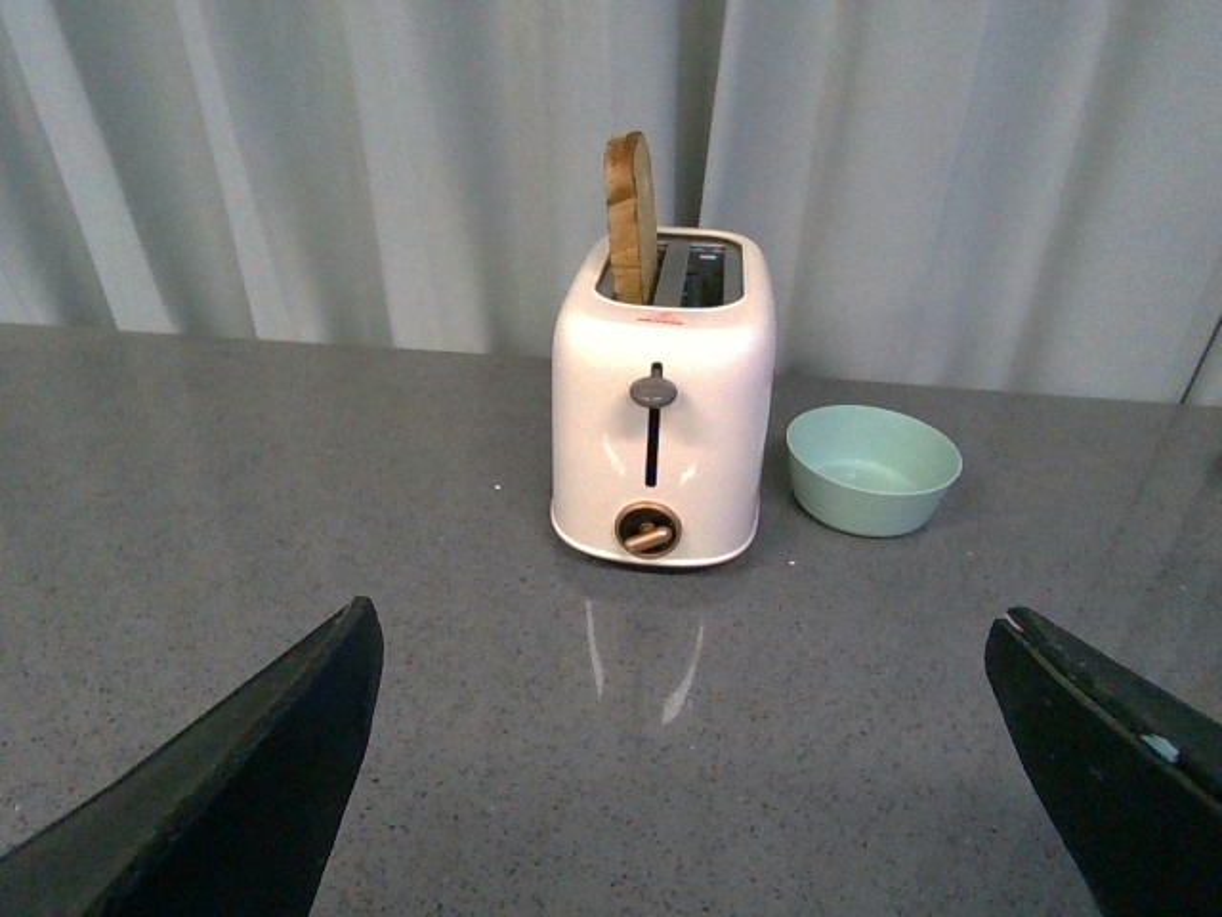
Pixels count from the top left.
Width across the toaster at <659, 383>, please. Report lengths in millimetres. Leave out the unit. 123
How far is it from the bowl at <871, 469> over to the toaster at <659, 383>? Report lengths in millimetres. Leave out the unit. 271
Find the true width of the bowl at <871, 469>. Report lengths in millimetres. Leave out the unit. 115
Find the depth of the bowl at <871, 469>. Report lengths in millimetres. Leave out the unit. 589
